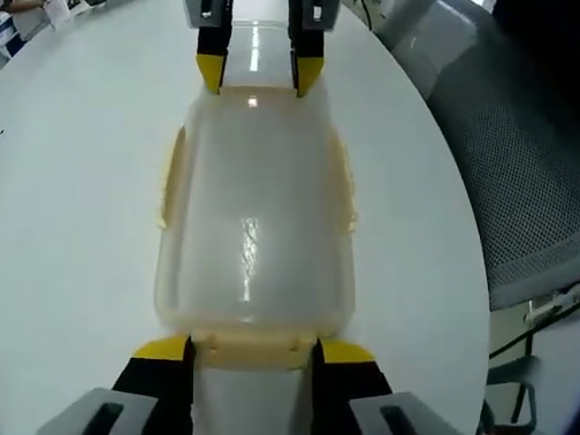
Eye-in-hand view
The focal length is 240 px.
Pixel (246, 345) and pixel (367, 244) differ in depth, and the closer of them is pixel (246, 345).
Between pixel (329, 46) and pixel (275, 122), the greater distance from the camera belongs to pixel (329, 46).
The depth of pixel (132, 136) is 16 centimetres.
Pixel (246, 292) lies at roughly 13 centimetres from the camera.
